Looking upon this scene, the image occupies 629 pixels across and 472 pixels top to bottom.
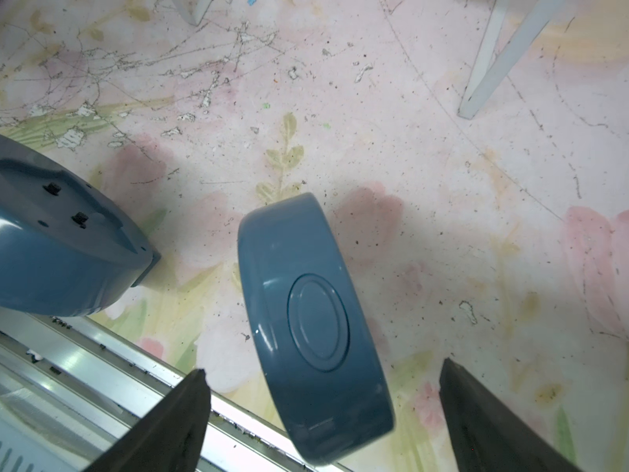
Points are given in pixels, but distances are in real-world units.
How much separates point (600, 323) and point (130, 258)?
1.131 ft

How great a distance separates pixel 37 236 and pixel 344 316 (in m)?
0.153

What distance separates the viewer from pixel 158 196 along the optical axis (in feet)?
0.808

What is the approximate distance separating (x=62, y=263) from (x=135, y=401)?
0.439 ft

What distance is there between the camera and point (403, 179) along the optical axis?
0.742 feet

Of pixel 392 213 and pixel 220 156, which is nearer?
pixel 392 213

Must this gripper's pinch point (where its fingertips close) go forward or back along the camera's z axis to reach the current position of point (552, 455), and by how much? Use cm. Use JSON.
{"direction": "back", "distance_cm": 3.8}

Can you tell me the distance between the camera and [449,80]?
0.237 metres

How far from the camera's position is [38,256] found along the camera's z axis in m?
0.135

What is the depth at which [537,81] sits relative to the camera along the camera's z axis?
9.00 inches

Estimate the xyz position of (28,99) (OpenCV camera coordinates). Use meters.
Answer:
(-0.294, -0.131, 0.279)

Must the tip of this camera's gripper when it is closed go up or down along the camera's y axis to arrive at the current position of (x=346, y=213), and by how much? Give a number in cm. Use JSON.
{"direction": "up", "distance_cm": 6.7}

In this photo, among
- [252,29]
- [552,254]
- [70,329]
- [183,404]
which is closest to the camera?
[183,404]

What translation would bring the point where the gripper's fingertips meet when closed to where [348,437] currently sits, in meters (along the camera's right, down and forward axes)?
(0.009, 0.020, 0.002)

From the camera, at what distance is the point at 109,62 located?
277mm

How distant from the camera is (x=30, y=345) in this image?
23.6cm

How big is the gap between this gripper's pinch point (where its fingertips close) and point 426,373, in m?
0.139

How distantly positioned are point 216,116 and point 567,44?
332mm

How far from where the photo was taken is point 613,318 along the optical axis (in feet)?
0.631

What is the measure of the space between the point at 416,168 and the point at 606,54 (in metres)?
0.199

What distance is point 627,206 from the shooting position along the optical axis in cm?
20.4

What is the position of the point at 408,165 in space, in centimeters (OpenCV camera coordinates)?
(8.3, -5.8, 22.8)

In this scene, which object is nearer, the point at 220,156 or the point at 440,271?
the point at 440,271

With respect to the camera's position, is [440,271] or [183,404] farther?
[440,271]

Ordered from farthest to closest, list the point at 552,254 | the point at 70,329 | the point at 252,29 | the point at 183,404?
the point at 252,29, the point at 70,329, the point at 552,254, the point at 183,404

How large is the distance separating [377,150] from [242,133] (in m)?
0.126

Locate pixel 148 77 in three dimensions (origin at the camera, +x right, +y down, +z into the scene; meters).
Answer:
(-0.167, -0.149, 0.269)
